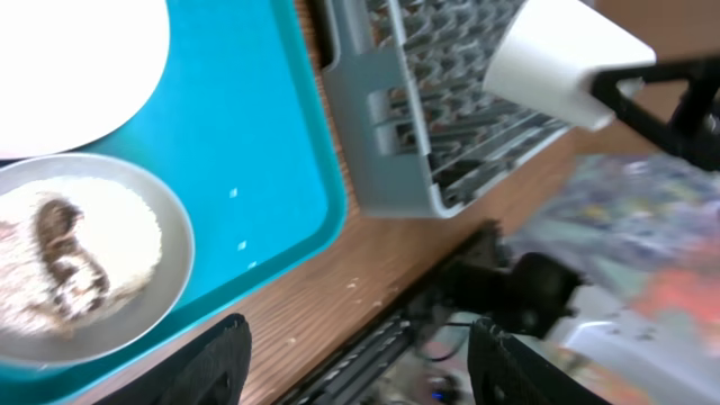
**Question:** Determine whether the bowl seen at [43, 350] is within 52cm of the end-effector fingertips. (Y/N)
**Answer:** Y

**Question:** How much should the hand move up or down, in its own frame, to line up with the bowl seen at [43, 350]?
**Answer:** 9.2cm down

